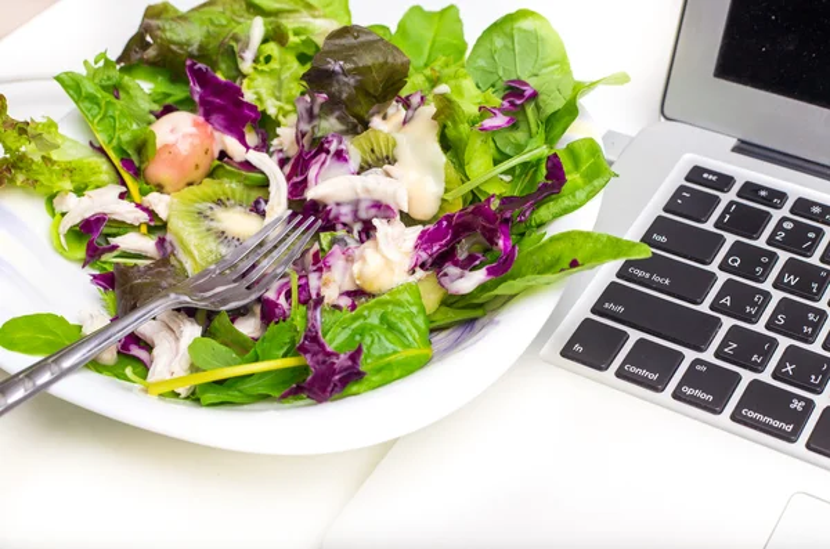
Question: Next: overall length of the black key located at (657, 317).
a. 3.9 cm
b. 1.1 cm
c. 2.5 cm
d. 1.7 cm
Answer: a

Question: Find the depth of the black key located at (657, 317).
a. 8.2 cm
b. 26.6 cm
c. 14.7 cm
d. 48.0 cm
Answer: d

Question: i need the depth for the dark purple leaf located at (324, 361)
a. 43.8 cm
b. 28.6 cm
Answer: a

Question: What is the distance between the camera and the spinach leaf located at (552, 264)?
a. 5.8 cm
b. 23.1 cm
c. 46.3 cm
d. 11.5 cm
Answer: c

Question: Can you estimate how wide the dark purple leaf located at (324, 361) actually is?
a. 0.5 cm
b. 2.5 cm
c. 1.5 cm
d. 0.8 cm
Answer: b

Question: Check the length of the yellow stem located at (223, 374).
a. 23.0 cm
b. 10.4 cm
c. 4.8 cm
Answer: c

